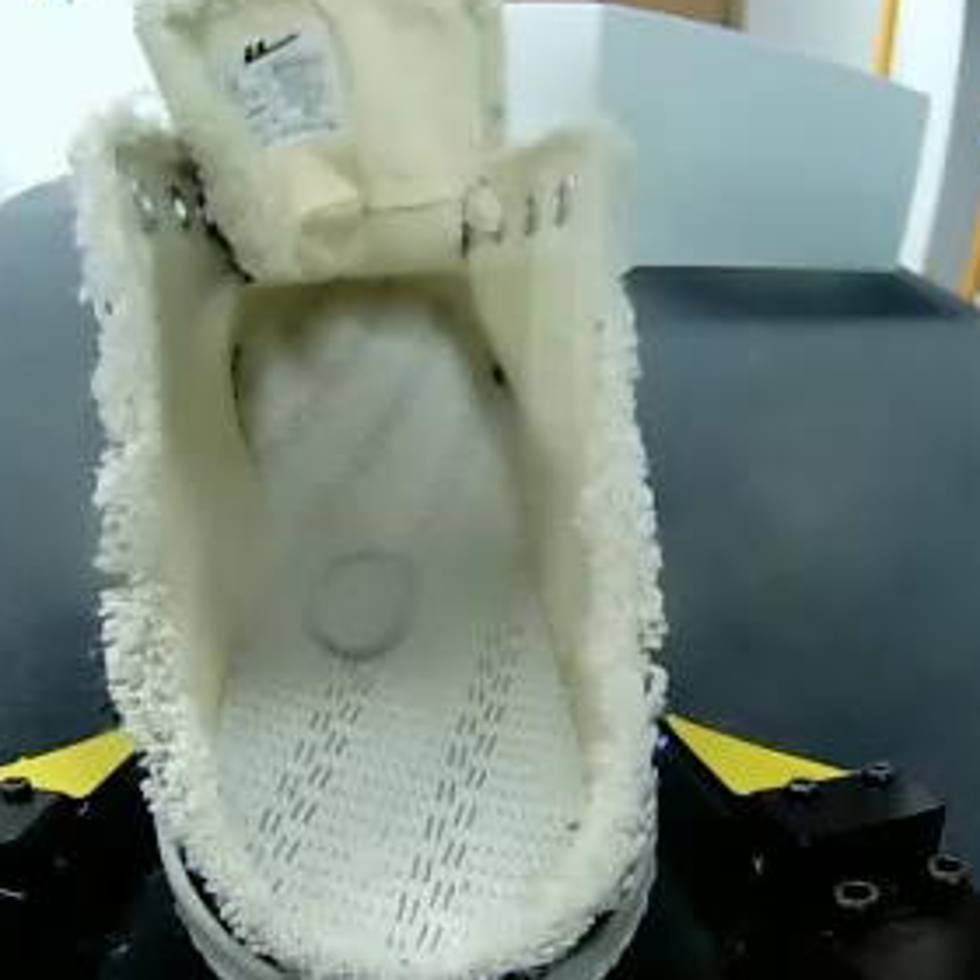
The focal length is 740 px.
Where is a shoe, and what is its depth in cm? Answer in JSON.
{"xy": [386, 568], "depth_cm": 15.1}
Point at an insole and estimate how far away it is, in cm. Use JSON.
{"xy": [400, 778], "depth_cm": 10.9}
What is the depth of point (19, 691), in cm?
13.4
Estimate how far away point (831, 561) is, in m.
0.181
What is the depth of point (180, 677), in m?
0.087
